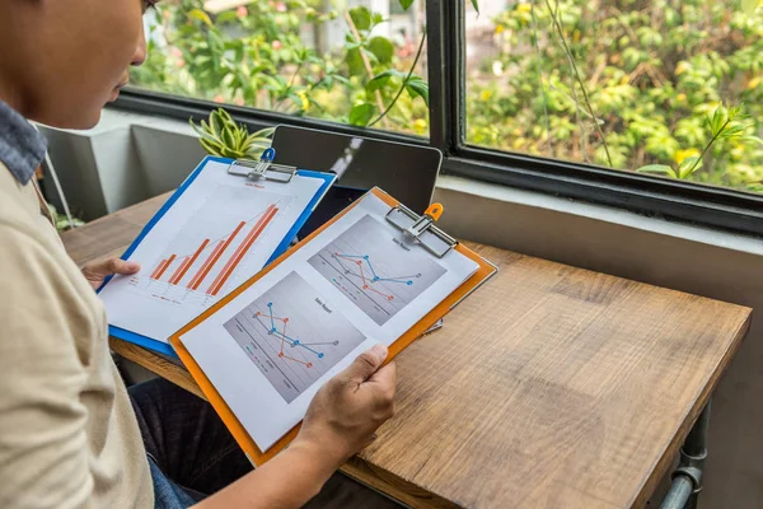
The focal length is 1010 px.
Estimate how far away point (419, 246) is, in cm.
105.0
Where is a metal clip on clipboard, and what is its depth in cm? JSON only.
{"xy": [262, 168], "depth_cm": 121.7}
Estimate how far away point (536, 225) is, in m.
1.29
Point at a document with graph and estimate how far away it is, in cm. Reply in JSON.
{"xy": [323, 314], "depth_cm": 102.5}
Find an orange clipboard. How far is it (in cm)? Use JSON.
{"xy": [393, 350], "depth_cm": 98.2}
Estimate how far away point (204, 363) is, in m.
1.02
